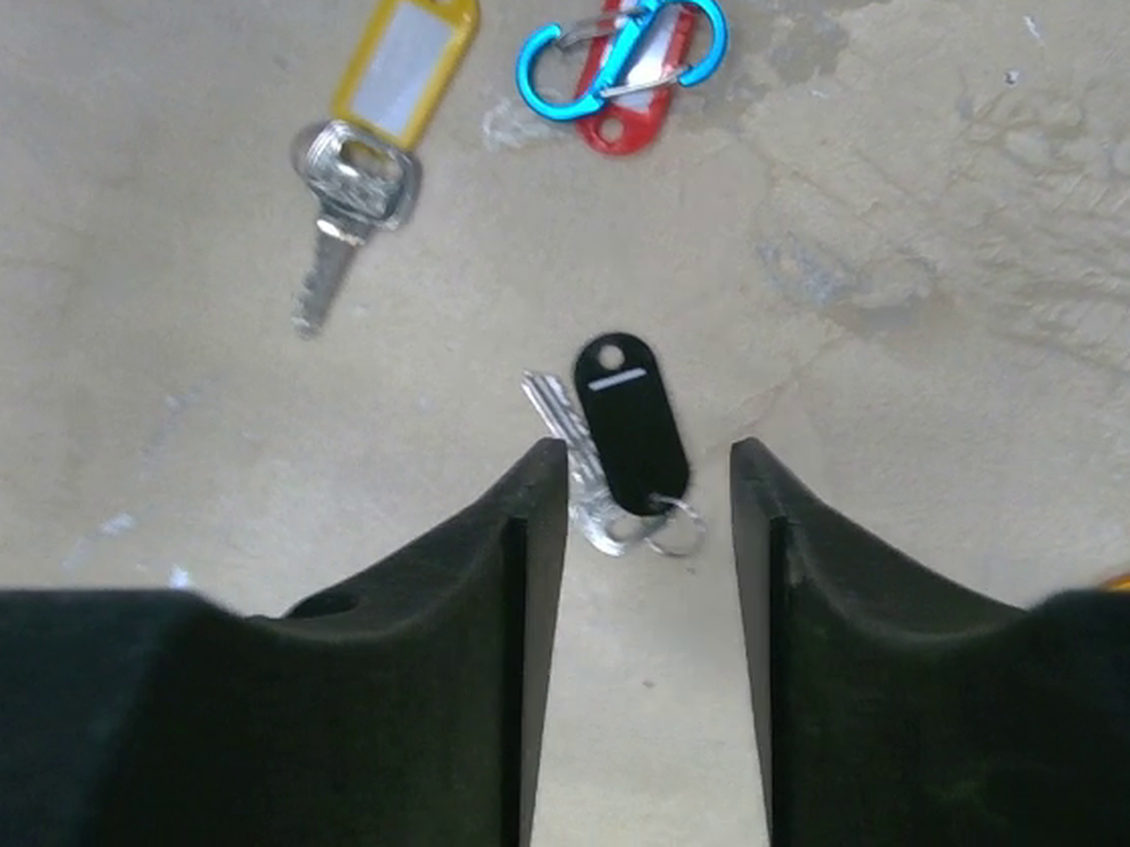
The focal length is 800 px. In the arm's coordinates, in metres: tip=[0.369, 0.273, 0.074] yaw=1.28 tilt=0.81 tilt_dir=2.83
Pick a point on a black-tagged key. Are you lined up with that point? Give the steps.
Black-tagged key: at (615, 372)
Spot straight below the gripper: (645, 416)
Error right in the picture ≈ -0.008 m
Error up in the picture ≈ 0.011 m
Picture right, in the arm's axes = (cos(yaw), sin(yaw)) = (cos(1.28), sin(1.28)) = (0.287, 0.958)
Picture up, in the arm's axes = (-sin(yaw), cos(yaw)) = (-0.958, 0.287)
Move = error right × picture right + error up × picture up = -0.008 × (0.287, 0.958) + 0.011 × (-0.958, 0.287) = (-0.013, -0.005) m
New position = tip + move = (0.369, 0.273) + (-0.013, -0.005) = (0.356, 0.268) m
Length of the move = √((-0.013)² + (-0.005)²) = 0.014 m
Lined up (within 0.02 m)? 0.014 < 0.02, so yes
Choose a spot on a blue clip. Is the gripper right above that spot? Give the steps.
Blue clip: at (637, 19)
Spot straight below the gripper: (645, 416)
Error right in the picture ≈ -0.002 m
Error up in the picture ≈ 0.097 m
Picture right, in the arm's axes = (cos(yaw), sin(yaw)) = (cos(1.28), sin(1.28)) = (0.287, 0.958)
Picture up, in the arm's axes = (-sin(yaw), cos(yaw)) = (-0.958, 0.287)
Move = error right × picture right + error up × picture up = -0.002 × (0.287, 0.958) + 0.097 × (-0.958, 0.287) = (-0.093, 0.026) m
New position = tip + move = (0.369, 0.273) + (-0.093, 0.026) = (0.276, 0.299) m
Length of the move = √((-0.093)² + 0.026²) = 0.097 m
Lined up (within 0.02 m)? 0.097 ≥ 0.02, so no
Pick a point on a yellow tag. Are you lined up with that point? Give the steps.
Yellow tag: at (423, 27)
Spot straight below the gripper: (645, 416)
Error right in the picture ≈ -0.054 m
Error up in the picture ≈ 0.096 m
Picture right, in the arm's axes = (cos(yaw), sin(yaw)) = (cos(1.28), sin(1.28)) = (0.287, 0.958)
Picture up, in the arm's axes = (-sin(yaw), cos(yaw)) = (-0.958, 0.287)
Move = error right × picture right + error up × picture up = -0.054 × (0.287, 0.958) + 0.096 × (-0.958, 0.287) = (-0.107, -0.024) m
New position = tip + move = (0.369, 0.273) + (-0.107, -0.024) = (0.262, 0.249) m
Length of the move = √((-0.107)² + (-0.024)²) = 0.110 m
Lined up (within 0.02 m)? 0.110 ≥ 0.02, so no
